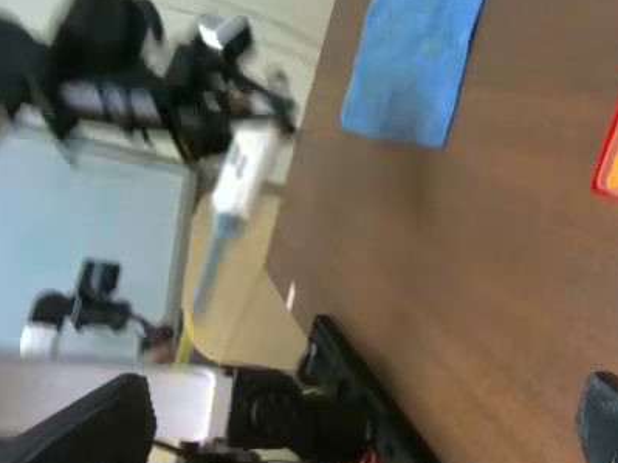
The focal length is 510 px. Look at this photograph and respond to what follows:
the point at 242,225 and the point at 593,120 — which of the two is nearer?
the point at 593,120

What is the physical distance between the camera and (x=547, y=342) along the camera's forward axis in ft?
1.097

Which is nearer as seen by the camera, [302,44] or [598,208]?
[598,208]

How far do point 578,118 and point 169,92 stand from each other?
318 millimetres

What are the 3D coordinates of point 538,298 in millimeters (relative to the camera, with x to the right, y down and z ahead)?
(165, 48, 349)

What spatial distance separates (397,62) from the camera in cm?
62.1

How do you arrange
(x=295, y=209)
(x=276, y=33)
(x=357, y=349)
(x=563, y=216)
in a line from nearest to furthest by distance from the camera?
1. (x=563, y=216)
2. (x=357, y=349)
3. (x=295, y=209)
4. (x=276, y=33)

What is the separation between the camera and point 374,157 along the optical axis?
0.644 m

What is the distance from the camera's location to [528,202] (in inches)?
14.66

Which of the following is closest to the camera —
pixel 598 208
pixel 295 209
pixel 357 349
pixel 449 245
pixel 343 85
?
pixel 598 208

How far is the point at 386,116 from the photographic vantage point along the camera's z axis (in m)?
0.624

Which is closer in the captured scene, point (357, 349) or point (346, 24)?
point (357, 349)

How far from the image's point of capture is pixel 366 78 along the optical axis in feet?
2.309

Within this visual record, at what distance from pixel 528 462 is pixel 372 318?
0.857 feet

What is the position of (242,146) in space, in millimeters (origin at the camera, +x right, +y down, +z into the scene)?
(-52, -68, 411)

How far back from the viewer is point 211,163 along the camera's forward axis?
0.438 metres

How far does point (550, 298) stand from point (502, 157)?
0.131 m

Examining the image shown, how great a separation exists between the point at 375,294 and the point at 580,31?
1.110 ft

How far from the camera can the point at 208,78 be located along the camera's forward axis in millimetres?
426

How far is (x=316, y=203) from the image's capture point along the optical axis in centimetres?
81.3

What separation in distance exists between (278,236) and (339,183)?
0.279 meters

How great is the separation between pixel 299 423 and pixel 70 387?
0.581 feet

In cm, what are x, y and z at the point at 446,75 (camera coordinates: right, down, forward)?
(14.3, -16.2, 50.8)
